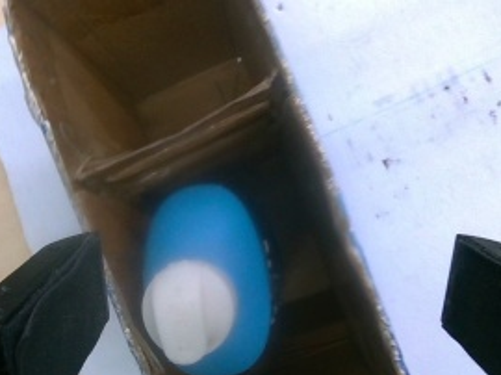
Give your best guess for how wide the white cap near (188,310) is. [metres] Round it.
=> 0.03
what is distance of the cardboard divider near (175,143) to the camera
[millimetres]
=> 185
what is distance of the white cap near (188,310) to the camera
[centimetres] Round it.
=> 13
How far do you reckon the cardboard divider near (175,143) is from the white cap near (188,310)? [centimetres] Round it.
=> 9
